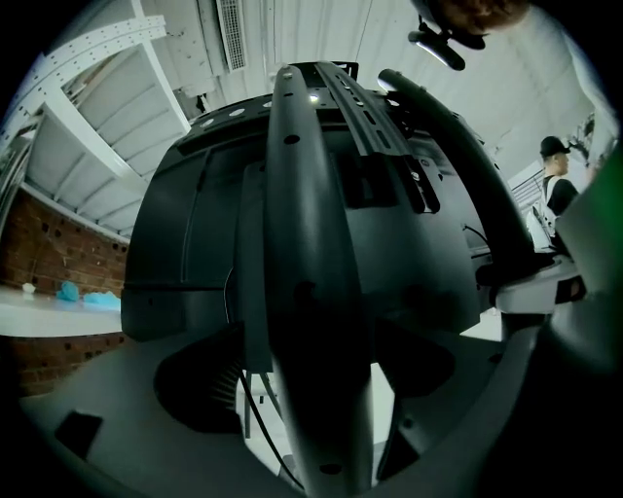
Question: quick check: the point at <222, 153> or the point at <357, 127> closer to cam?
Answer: The point at <357, 127>.

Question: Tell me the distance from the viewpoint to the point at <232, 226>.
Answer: 20.4 centimeters.

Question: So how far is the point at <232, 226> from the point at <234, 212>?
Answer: 2.4 centimeters.

